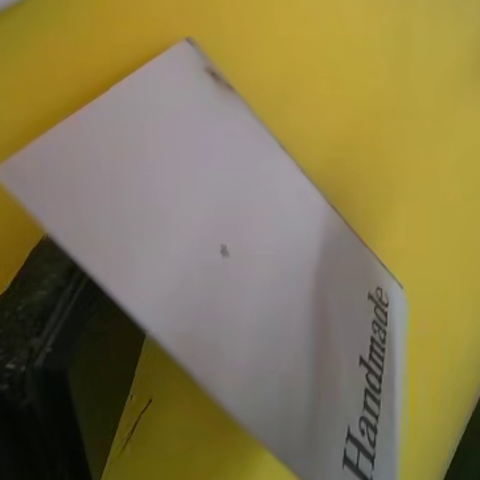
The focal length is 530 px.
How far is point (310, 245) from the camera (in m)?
0.11
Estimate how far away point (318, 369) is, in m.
0.09
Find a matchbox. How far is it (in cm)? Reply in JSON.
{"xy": [214, 265], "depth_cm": 7.9}
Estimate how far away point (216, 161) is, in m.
0.10
